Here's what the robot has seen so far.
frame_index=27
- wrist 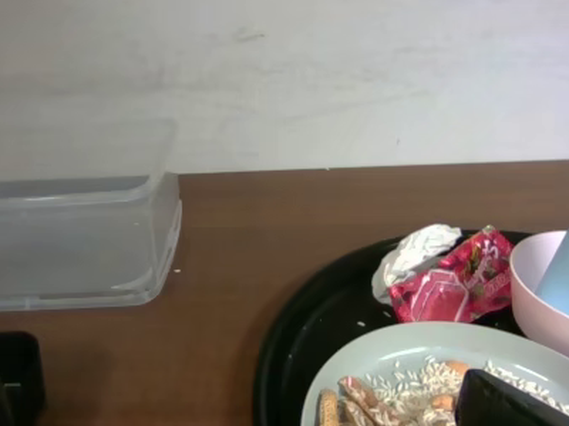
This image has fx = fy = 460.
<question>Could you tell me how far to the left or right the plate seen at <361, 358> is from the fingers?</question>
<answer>Right by 8.3 cm.</answer>
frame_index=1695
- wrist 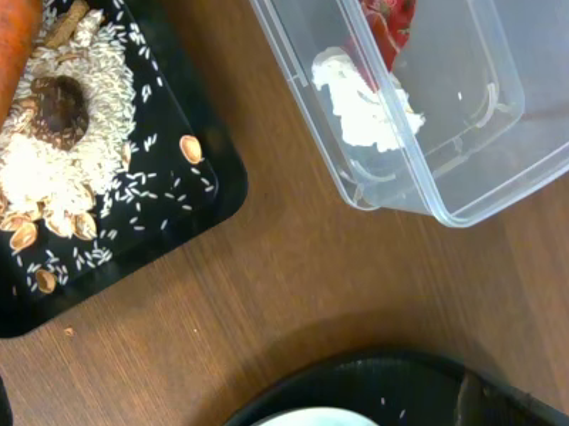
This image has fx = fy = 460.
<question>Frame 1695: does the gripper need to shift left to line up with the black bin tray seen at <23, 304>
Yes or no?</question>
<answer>Yes.</answer>
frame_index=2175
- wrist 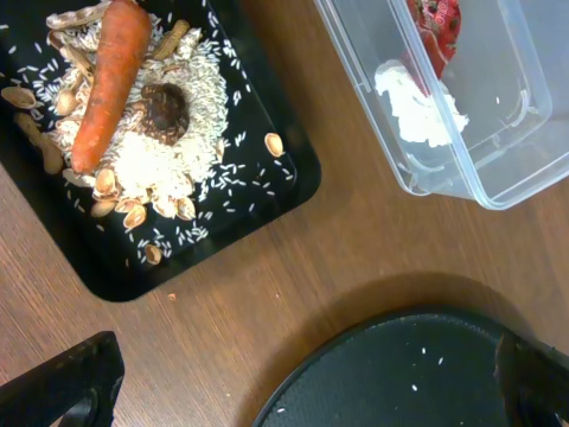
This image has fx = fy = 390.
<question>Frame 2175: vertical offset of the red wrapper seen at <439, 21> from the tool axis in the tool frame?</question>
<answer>Up by 7.6 cm.</answer>
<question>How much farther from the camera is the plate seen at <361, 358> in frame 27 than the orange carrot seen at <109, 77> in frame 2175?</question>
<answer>4.4 cm.</answer>
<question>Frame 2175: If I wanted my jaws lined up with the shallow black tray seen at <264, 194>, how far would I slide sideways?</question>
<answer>Left by 4.0 cm.</answer>
